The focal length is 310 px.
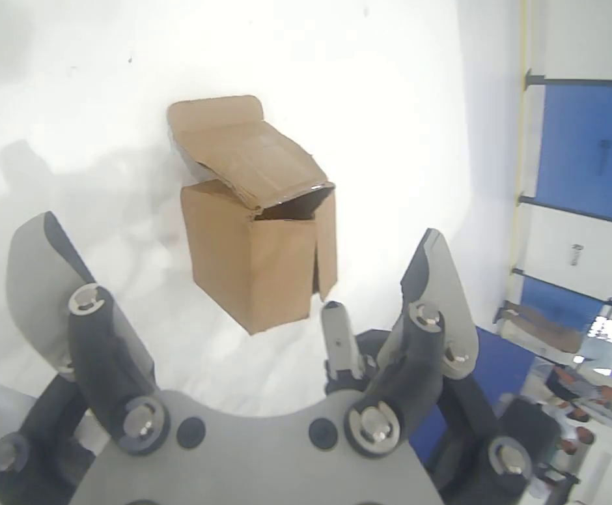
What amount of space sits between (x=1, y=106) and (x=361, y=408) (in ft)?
0.654

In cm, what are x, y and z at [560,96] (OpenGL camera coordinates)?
(203.9, 123.8, -252.3)

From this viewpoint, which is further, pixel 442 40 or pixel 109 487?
pixel 442 40

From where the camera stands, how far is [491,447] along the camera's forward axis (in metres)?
0.078

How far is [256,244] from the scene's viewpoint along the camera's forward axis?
17.1 centimetres

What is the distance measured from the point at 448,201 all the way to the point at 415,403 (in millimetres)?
562

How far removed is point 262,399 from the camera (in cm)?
37.8

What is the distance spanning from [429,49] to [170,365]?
1.487 feet

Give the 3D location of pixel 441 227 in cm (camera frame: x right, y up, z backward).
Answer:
(24.2, 4.7, -59.3)

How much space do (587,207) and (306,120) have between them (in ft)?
12.666

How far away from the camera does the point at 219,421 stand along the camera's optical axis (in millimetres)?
63

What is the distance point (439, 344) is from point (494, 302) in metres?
4.808

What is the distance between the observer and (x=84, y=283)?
8.2 cm

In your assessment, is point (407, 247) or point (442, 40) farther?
point (407, 247)

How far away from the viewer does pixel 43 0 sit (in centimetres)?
11.9

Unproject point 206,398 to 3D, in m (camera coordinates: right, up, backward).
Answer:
(-0.098, -0.143, -0.308)

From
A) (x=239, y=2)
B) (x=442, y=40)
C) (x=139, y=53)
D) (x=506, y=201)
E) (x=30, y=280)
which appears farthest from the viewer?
(x=506, y=201)

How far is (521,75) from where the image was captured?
253.3cm

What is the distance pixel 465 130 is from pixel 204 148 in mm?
490

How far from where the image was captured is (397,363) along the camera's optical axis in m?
0.083

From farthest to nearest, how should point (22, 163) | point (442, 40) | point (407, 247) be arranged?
point (407, 247) > point (442, 40) > point (22, 163)

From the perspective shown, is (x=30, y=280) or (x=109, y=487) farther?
(x=30, y=280)

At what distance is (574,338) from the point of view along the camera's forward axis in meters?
3.887
